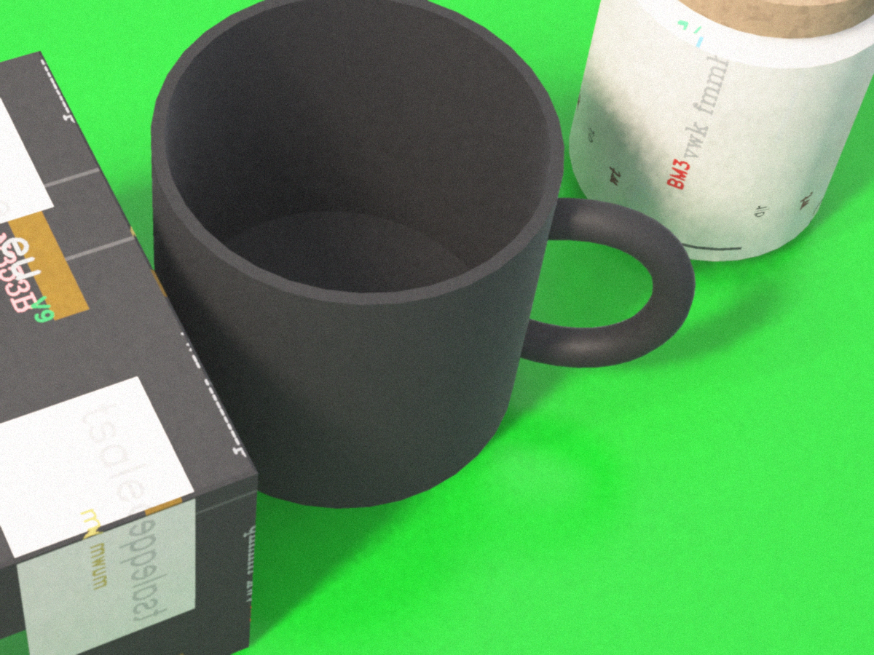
[request] depth of the mug near (x=368, y=204)
[cm] Round it.
[reply] Depth: 53 cm.
[request] How much distance separates the camera from the point at (x=226, y=110), in cm? Round it.
[reply] That's 48 cm.
[request] How far is the point at (x=468, y=481) from where the picture was taken, in cm? Round it.
[reply] I'd estimate 50 cm.
[request] Please report the distance between the lens and the point at (x=596, y=250). [cm] Round it.
[reply] Somewhere near 54 cm.
[request] What distance separates the point at (x=639, y=127) from the camera, in cm? Round it.
[reply] Close to 51 cm.
